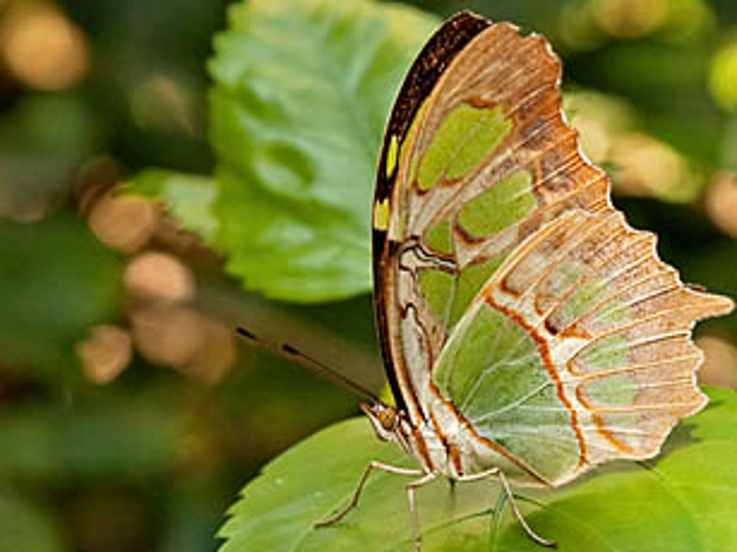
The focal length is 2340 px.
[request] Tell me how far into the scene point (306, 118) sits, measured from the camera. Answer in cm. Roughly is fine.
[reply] roughly 30 centimeters
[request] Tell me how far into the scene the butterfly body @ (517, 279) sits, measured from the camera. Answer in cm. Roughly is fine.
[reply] roughly 25 centimeters
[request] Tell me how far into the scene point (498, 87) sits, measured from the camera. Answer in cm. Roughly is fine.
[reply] roughly 25 centimeters
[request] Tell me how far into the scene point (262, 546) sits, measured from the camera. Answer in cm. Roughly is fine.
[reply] roughly 24 centimeters
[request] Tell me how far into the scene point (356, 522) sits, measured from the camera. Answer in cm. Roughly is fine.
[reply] roughly 25 centimeters
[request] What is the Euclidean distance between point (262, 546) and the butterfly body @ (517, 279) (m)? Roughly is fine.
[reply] roughly 0.04 meters
